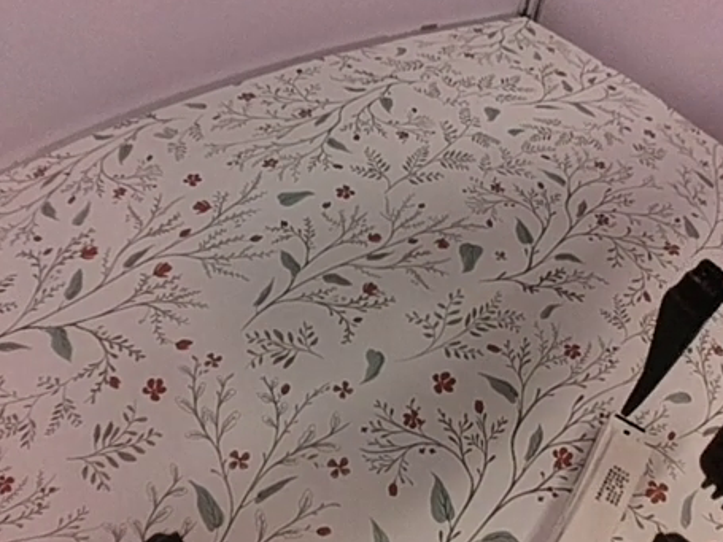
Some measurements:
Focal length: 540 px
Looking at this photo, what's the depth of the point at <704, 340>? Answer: Approximately 39.0 centimeters.
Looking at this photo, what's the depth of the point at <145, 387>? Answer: Approximately 34.6 centimeters.
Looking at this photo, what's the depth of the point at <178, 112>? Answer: Approximately 55.4 centimeters.
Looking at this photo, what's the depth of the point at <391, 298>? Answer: Approximately 40.4 centimeters.
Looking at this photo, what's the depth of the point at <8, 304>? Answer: Approximately 38.2 centimeters.
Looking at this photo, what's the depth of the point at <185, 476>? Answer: Approximately 30.8 centimeters.
